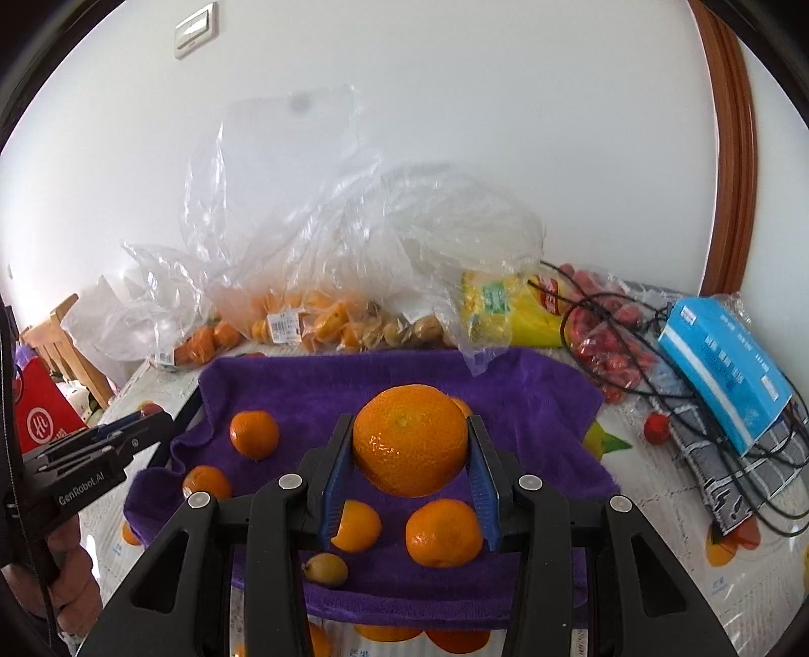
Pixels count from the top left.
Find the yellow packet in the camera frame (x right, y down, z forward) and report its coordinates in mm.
[97, -41, 304]

